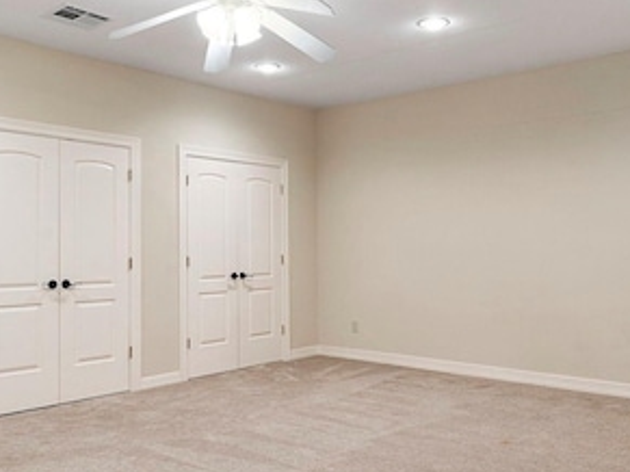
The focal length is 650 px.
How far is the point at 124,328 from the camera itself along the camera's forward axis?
546cm

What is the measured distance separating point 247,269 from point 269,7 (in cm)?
336

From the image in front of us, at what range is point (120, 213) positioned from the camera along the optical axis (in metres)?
5.48

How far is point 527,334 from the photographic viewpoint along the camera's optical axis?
18.7ft

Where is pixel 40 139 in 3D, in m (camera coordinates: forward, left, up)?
(5.02, 2.07, 0.72)

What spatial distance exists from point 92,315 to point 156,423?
126 centimetres

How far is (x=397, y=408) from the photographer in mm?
4808

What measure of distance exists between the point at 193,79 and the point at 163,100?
1.25ft

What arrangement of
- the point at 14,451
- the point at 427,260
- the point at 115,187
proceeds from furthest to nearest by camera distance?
the point at 427,260 > the point at 115,187 > the point at 14,451

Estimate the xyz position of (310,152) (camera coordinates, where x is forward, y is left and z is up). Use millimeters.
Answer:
(7387, 44, 922)

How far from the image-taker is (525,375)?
567 cm

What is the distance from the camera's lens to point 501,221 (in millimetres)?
5914

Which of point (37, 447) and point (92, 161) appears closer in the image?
point (37, 447)

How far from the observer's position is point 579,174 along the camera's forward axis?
214 inches

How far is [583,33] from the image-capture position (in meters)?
4.77

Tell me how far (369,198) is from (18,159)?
3459 mm

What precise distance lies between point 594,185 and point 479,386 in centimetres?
194

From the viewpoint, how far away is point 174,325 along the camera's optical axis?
5.85 m

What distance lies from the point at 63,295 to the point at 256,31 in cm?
275

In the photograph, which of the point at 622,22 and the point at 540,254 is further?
the point at 540,254

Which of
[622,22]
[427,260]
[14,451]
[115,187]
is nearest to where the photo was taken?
[14,451]

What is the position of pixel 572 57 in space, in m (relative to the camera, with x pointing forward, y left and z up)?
(5.37, -2.11, 1.45)

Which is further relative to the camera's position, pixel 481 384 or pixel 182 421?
pixel 481 384
